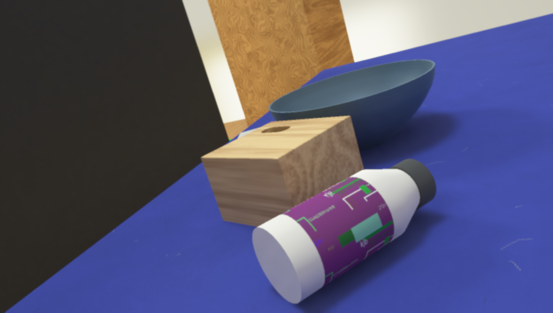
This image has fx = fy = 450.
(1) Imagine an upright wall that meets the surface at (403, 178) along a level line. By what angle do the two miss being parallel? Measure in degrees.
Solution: 44 degrees
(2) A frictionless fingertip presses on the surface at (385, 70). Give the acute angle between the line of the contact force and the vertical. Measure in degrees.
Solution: 76 degrees
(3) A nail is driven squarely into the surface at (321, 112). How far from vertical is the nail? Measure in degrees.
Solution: 79 degrees
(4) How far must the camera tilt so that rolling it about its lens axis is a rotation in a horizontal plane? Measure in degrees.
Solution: 74 degrees
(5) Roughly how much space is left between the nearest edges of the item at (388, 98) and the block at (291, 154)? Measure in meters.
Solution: 0.010 meters
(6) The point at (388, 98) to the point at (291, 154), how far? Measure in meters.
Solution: 0.121 meters
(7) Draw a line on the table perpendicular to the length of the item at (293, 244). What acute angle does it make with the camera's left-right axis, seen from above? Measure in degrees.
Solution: 63 degrees
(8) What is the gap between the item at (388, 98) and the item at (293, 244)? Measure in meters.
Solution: 0.096 meters
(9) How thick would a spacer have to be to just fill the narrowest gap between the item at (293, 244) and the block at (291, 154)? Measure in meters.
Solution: 0.032 meters
